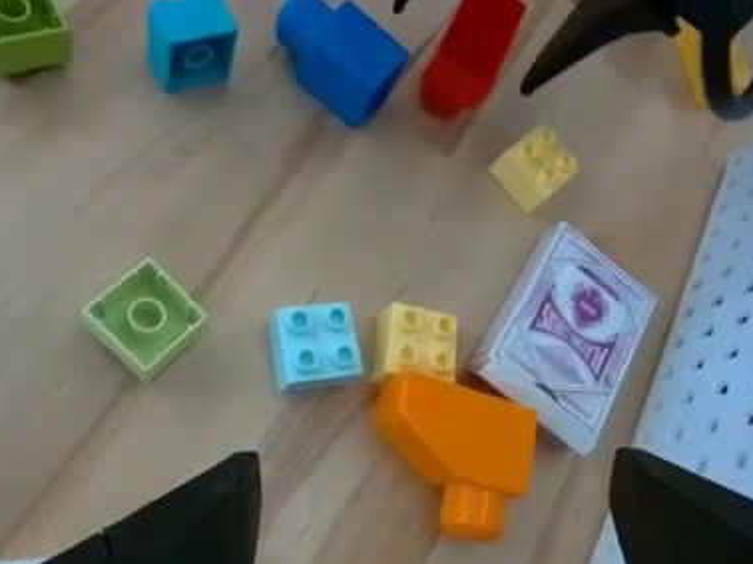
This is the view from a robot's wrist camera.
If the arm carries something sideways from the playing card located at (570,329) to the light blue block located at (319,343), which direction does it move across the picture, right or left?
Left
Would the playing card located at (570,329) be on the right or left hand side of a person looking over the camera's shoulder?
Right
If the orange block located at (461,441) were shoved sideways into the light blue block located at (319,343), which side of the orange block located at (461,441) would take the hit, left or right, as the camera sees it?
Left
